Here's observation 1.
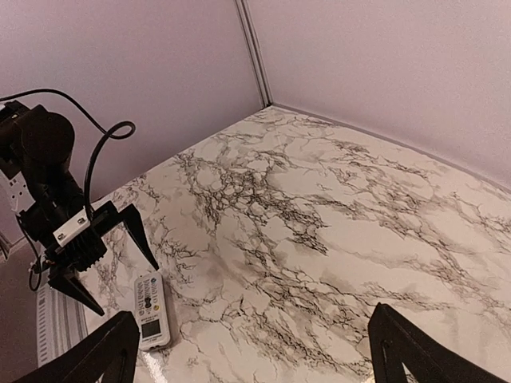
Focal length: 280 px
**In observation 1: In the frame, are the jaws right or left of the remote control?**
right

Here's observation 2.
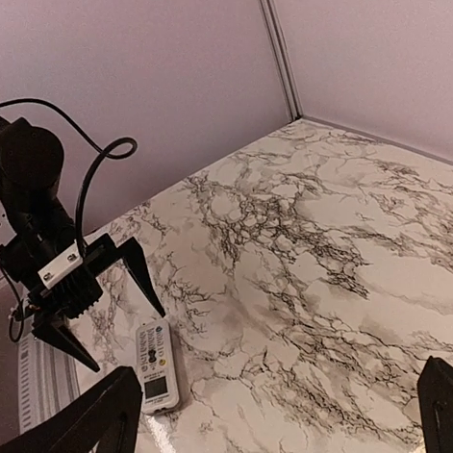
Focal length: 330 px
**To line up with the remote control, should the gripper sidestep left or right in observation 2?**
left

